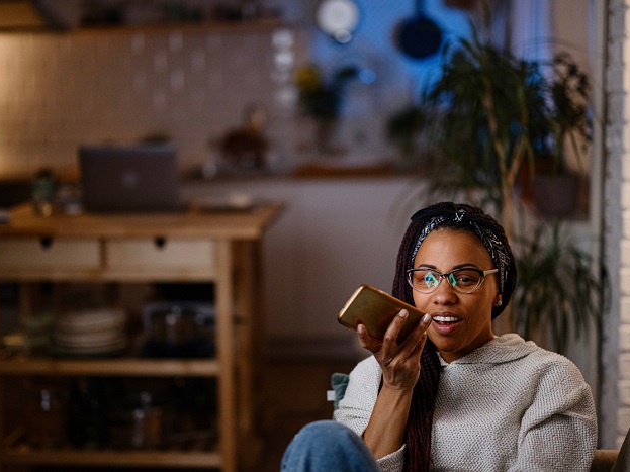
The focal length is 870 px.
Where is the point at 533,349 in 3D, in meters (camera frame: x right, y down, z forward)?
(0.40, 0.21, 1.58)

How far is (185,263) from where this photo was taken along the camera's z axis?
3041 millimetres

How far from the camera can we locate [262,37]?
569 cm

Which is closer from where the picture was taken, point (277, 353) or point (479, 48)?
point (479, 48)

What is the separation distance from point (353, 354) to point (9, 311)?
6.36ft

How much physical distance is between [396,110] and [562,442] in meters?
4.37

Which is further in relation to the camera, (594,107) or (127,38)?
(127,38)

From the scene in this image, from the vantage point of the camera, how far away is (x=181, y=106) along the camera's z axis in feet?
19.0

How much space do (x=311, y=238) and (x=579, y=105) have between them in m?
2.16

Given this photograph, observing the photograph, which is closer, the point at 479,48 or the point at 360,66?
the point at 479,48

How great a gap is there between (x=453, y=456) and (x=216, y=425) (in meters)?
1.98

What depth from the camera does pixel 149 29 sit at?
18.1 feet

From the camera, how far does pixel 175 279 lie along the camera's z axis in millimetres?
3047

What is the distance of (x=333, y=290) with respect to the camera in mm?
4738

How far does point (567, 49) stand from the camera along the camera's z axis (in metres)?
3.98

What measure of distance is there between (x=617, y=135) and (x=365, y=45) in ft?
10.9

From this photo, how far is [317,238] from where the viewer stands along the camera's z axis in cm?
475

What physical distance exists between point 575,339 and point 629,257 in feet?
1.07

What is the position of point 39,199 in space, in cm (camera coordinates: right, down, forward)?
(-112, -15, 354)

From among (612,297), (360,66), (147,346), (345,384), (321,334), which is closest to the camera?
(345,384)

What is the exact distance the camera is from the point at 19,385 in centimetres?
449

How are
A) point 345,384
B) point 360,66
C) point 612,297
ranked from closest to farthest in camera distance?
1. point 345,384
2. point 612,297
3. point 360,66

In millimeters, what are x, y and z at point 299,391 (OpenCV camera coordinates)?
(-74, 760, 4231)
